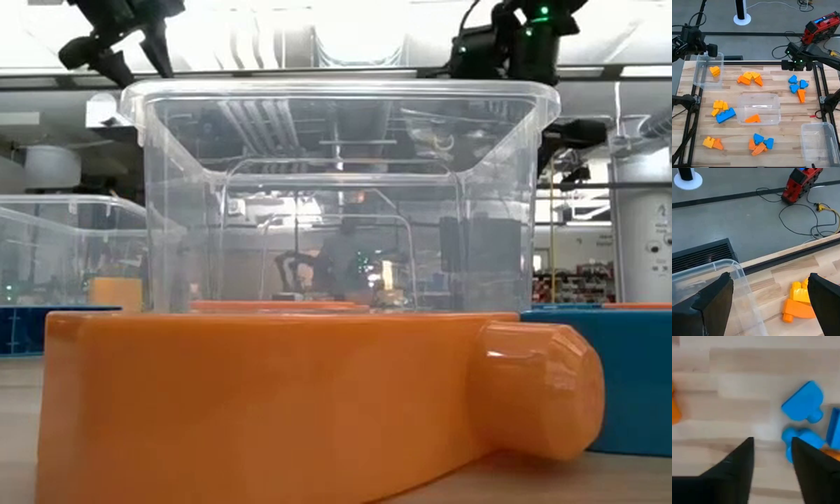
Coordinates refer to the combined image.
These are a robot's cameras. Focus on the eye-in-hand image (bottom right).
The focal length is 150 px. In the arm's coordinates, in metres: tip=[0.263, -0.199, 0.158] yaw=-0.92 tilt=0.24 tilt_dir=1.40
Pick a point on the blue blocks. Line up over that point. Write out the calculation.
Blue blocks: at (802, 401)
Where the gripper would land: (783, 412)
Gap right in the picture ~ 0.031 m
Gap up in the picture ~ 0.022 m
Picture right, in the arm's axes = (cos(yaw), sin(yaw)) = (cos(-0.92), sin(-0.92)) = (0.606, -0.796)
Picture up, in the arm's axes = (-sin(yaw), cos(yaw)) = (0.796, 0.606)
Move = gap right * picture right + gap up * picture up = 0.031 * (0.606, -0.796) + 0.022 * (0.796, 0.606) = (0.036, -0.011) m
Goal = tip + move = (0.263, -0.199) + (0.036, -0.011) = (0.299, -0.210) m
Distance to move = sqrt(0.036**2 + (-0.011)**2) = 0.038 m
Lined up before the move (within 0.02 m)? 0.038 >= 0.02, so no
